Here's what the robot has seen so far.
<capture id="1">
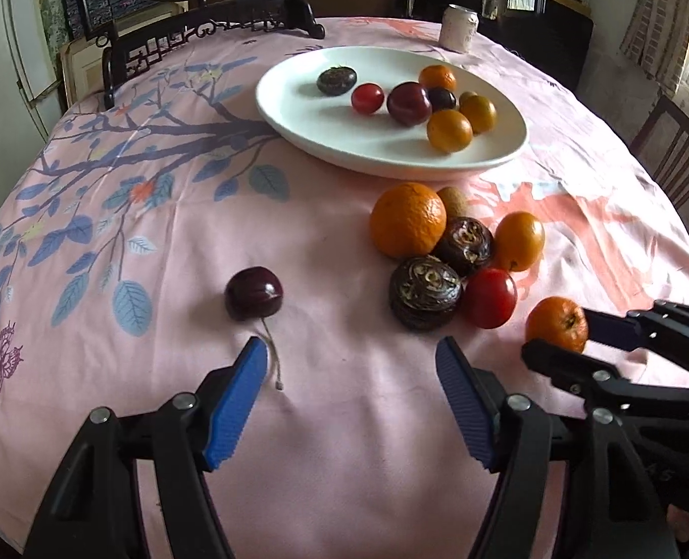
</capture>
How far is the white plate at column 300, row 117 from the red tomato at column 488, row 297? 21.6 centimetres
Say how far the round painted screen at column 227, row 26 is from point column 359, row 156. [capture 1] 46.5 centimetres
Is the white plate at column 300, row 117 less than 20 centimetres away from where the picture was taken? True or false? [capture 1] False
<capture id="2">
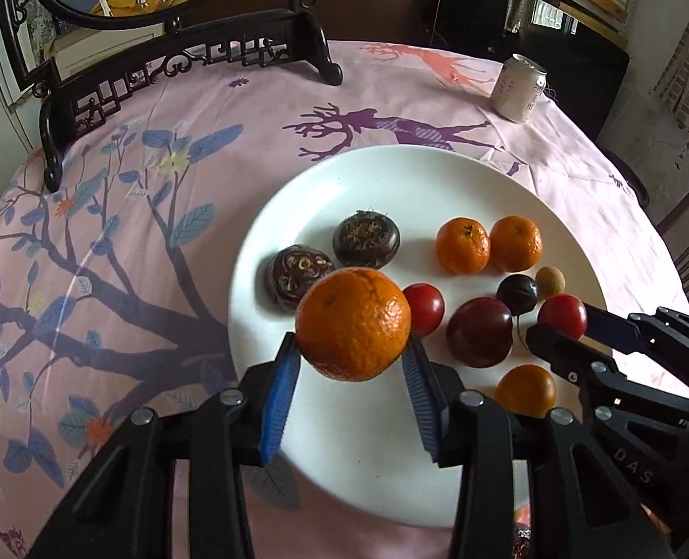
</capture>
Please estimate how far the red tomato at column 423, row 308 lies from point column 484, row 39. 261.4 centimetres
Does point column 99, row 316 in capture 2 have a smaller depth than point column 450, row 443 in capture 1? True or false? False
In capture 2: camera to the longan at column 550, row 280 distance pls 18.5 centimetres
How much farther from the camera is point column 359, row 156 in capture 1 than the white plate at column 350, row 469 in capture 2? 5.1 centimetres
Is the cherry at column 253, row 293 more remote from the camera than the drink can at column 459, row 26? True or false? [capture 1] False
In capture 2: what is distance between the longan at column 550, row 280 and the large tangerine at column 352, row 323 16.6 centimetres
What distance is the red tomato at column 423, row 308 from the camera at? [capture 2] 16.2 centimetres
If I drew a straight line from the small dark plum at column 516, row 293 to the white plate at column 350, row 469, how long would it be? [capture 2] 14.3 centimetres
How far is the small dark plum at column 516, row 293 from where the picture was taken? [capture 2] 17.7 centimetres
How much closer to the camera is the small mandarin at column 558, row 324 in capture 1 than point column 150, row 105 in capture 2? 16.3 centimetres
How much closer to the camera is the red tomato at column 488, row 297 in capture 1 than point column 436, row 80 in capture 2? 22.8 centimetres
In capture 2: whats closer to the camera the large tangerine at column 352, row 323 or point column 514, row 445 Point column 514, row 445
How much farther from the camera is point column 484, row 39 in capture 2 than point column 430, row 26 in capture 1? 115.3 centimetres
